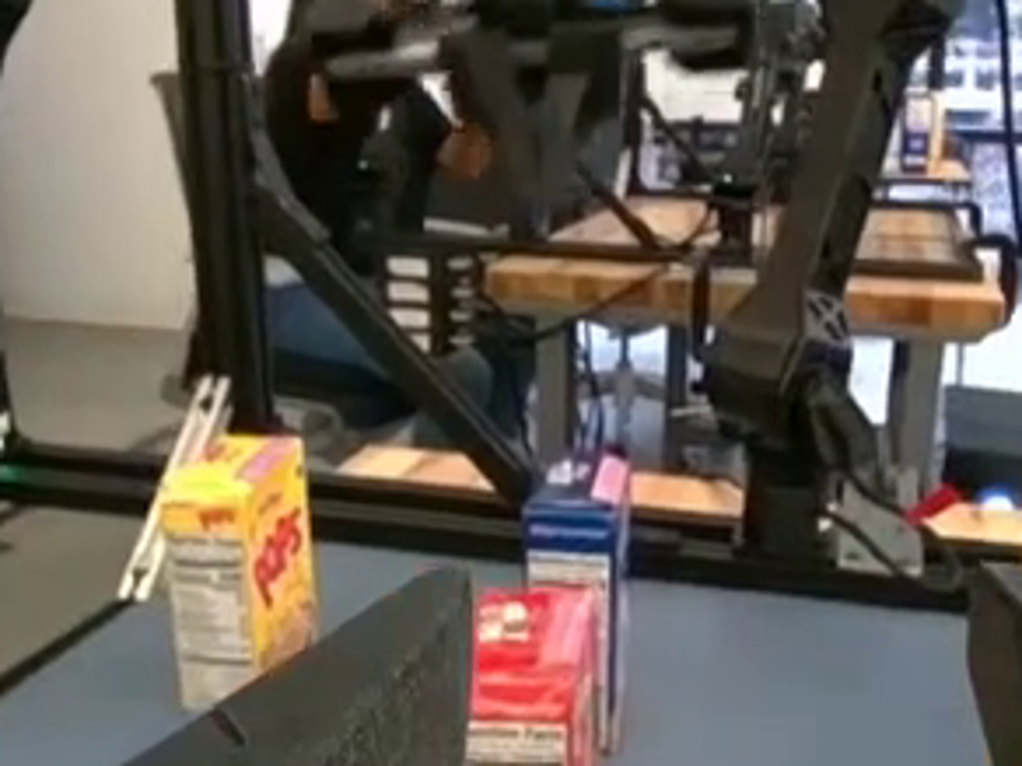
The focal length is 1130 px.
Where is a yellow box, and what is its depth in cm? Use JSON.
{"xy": [232, 522], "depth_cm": 51.3}
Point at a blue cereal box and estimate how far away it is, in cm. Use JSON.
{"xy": [582, 508], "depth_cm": 49.0}
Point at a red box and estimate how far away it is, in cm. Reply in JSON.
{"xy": [533, 627], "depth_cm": 38.8}
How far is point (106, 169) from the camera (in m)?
3.815
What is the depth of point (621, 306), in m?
1.756
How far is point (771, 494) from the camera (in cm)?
69.3
